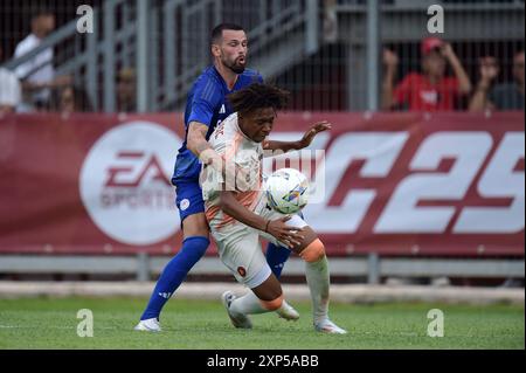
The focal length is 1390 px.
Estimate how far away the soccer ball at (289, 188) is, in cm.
953.9
